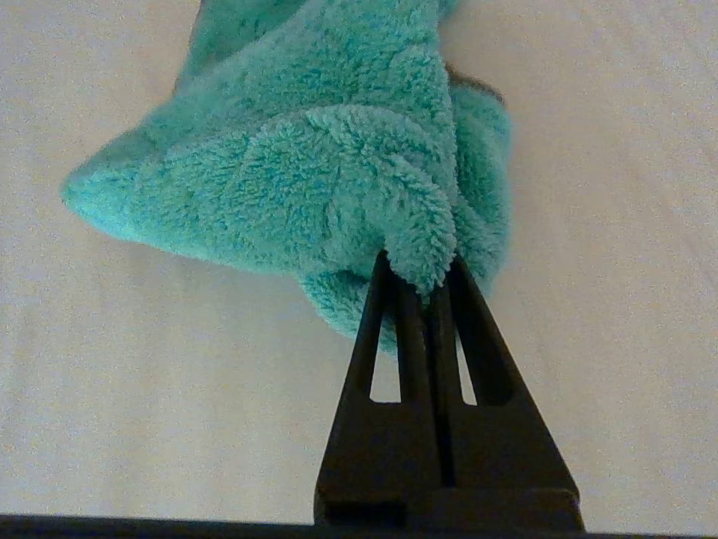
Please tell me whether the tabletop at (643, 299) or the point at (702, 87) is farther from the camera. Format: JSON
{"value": "point at (702, 87)"}
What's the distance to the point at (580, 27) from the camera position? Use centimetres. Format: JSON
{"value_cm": 18.8}
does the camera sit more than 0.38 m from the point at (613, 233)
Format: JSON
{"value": false}
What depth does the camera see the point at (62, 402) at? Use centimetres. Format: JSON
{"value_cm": 16.7}
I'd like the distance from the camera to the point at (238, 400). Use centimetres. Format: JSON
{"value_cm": 15.7}
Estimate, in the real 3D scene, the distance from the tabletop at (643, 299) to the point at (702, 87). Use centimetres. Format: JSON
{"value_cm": 8.7}
